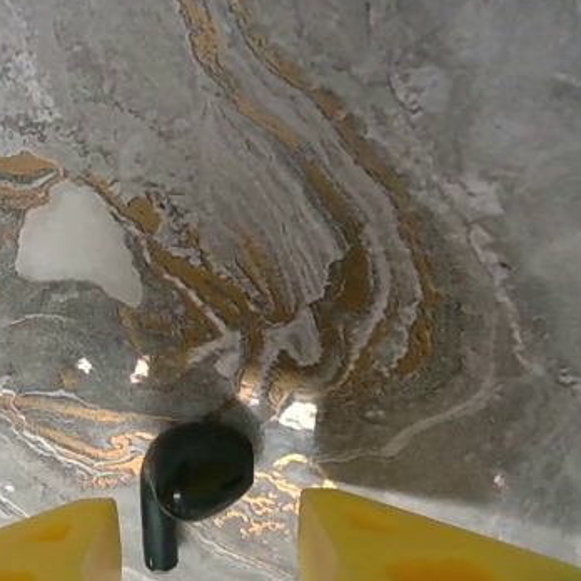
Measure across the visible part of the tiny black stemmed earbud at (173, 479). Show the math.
True size ≈ 1.3 cm
Edges: (147, 454), (211, 515)
Apparent size = √((211 - 147)² + (515 - 454)²) = 88 px
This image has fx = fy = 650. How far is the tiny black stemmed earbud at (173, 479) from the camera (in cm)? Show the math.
Distance from the camera = focal length × true size / apparent size = 650 × 1.3 / 88 = 9.6 cm
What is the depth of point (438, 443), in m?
0.095
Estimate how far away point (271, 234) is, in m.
0.091
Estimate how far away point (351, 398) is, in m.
0.096
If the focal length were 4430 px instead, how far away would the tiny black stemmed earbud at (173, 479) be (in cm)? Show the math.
Distance from the camera = focal length × true size / apparent size = 4430 × 1.3 / 88 = 65.4 cm
